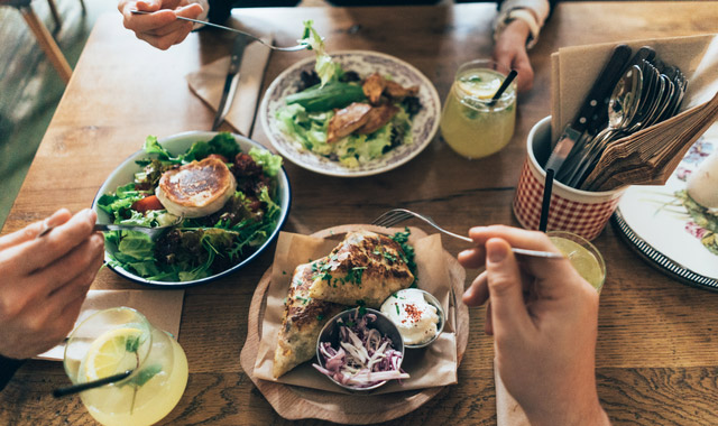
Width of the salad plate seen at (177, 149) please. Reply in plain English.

Approximately 22.2 cm.

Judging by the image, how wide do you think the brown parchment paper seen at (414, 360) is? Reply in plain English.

Best guess: 18.8 cm.

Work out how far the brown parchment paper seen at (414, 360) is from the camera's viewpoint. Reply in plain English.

54.9 cm from the camera.

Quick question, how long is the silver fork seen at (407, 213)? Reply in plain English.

21.1 cm end to end.

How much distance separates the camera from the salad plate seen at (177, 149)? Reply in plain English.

The camera is 69.5 cm from the salad plate seen at (177, 149).

